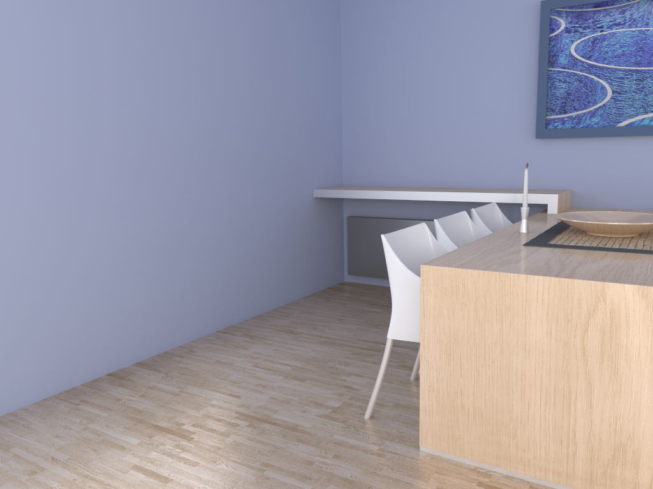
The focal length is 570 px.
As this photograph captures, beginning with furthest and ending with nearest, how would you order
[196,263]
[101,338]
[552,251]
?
[196,263], [101,338], [552,251]

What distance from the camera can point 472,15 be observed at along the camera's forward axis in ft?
13.4

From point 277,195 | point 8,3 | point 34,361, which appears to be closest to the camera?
point 8,3

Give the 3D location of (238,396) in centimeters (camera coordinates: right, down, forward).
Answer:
(-41, 71, 265)

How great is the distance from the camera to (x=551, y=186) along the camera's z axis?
396 cm

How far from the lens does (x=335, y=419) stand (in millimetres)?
2407

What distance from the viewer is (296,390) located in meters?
2.71

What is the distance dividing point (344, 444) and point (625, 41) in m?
3.04

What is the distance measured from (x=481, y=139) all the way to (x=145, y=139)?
2.40 meters

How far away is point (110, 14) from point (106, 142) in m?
0.63

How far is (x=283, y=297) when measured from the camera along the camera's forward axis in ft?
13.9

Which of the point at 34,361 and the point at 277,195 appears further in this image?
the point at 277,195

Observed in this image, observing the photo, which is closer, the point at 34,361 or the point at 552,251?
the point at 552,251

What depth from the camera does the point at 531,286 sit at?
183 centimetres

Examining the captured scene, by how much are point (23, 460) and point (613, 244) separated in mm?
2490

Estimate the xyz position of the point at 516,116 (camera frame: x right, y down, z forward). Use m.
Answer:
(1.35, -0.91, 4.01)

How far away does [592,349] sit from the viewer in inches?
69.2

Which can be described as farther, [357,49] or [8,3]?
[357,49]

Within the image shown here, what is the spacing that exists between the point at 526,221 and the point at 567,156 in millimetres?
1408

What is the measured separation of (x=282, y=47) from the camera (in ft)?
13.2

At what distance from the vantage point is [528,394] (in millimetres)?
1886

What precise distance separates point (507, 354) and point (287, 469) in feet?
2.87

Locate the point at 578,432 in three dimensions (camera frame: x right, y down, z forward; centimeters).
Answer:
(81, 61, 182)
